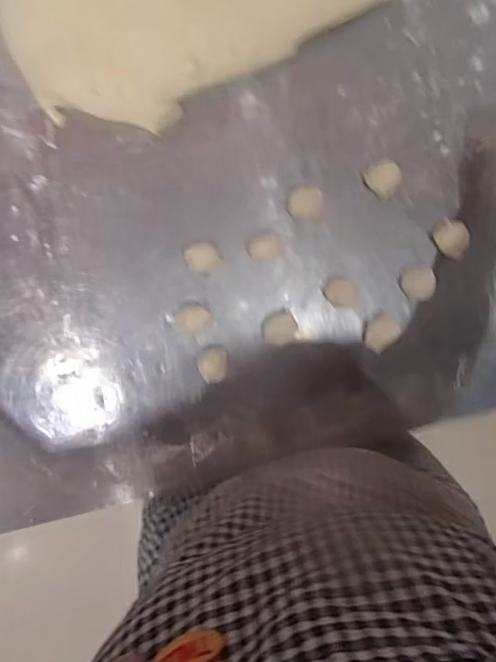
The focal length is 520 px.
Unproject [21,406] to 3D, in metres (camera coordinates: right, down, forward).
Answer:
(-0.221, 0.074, 0.504)

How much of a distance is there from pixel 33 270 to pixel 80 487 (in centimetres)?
22.1

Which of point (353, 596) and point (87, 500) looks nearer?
point (353, 596)

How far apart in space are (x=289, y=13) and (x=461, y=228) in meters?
0.263

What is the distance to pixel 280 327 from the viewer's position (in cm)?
52.6

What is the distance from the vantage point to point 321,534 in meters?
0.298

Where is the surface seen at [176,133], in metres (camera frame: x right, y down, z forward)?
(-0.068, -0.189, 0.495)

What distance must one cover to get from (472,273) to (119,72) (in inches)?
15.70

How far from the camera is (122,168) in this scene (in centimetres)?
49.1

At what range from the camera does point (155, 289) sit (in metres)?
0.509

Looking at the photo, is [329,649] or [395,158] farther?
[395,158]

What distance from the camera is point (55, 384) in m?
0.506

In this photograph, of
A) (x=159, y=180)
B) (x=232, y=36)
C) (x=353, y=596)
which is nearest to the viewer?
(x=353, y=596)

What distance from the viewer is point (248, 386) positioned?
531 millimetres

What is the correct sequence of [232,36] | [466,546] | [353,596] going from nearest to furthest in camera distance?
[353,596] → [466,546] → [232,36]

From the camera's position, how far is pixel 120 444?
52.3 cm

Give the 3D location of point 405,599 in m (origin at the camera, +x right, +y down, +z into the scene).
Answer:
(0.073, 0.125, 0.240)

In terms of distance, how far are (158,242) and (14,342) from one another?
0.552 feet

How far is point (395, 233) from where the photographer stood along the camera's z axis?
531 millimetres

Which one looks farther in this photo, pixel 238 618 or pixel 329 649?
pixel 238 618

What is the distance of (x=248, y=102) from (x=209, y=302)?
0.195 m

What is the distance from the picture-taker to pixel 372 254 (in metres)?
0.531

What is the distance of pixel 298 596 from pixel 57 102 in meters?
0.437
